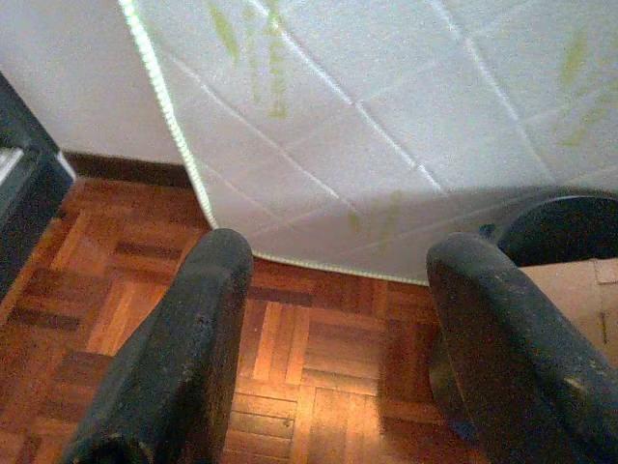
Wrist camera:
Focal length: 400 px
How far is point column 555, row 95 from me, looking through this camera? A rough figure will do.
Its depth is about 34 centimetres.

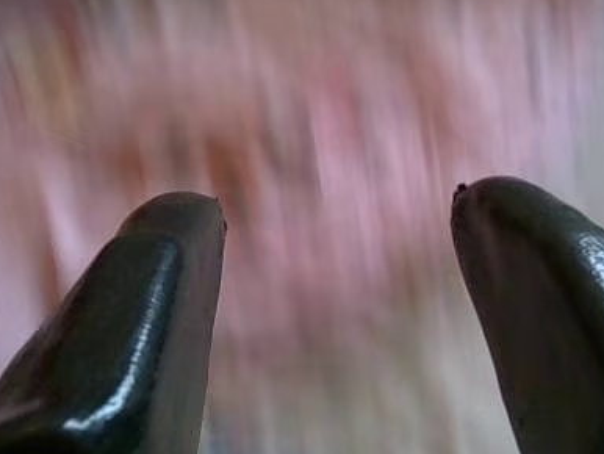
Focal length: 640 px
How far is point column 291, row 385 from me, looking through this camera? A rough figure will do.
Its depth is about 42 centimetres.

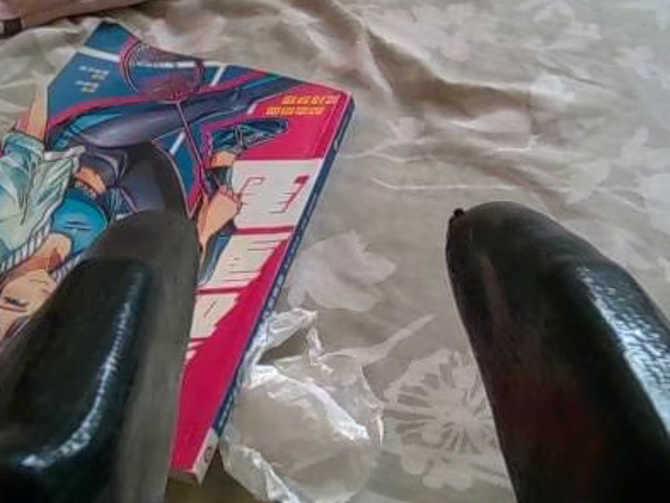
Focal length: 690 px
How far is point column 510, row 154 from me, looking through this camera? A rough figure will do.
Its depth is about 36 centimetres.

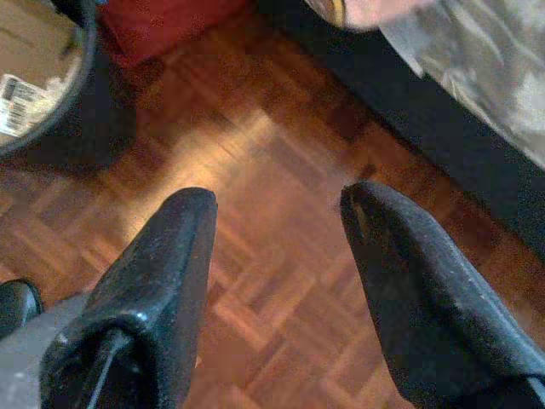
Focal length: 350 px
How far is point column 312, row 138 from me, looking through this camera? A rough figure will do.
Its depth is about 69 centimetres.

